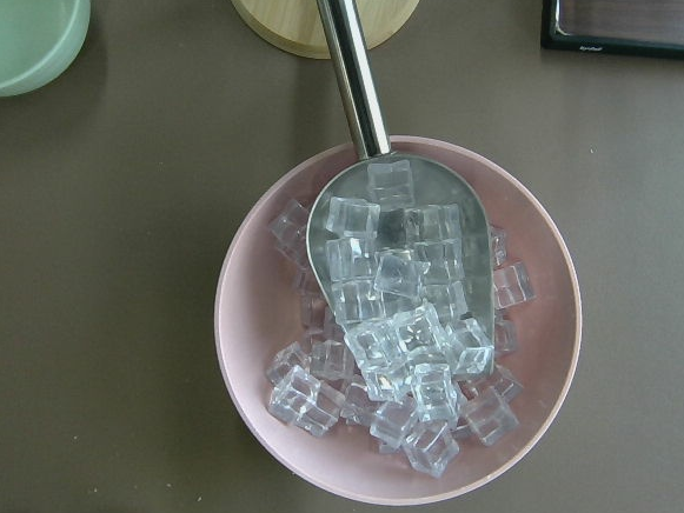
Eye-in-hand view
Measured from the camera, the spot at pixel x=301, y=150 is 39.7cm away.
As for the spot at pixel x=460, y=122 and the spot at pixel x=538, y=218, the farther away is the spot at pixel x=460, y=122.
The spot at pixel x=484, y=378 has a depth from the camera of 32.0cm.
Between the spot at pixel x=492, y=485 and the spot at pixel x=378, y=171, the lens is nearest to the spot at pixel x=378, y=171.
